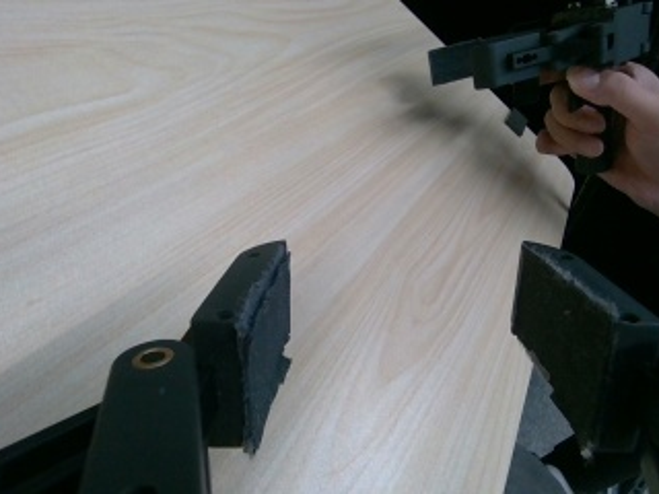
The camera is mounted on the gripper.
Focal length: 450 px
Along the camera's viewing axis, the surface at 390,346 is 187 mm out.
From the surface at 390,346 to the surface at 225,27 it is 198 mm.
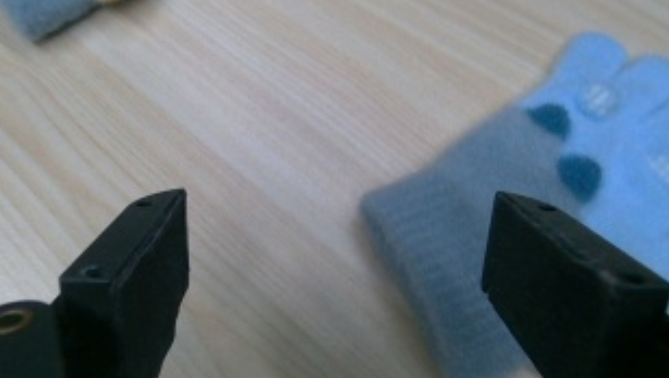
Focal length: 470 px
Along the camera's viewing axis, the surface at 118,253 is 68 mm out.
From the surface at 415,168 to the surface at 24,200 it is 120 mm.
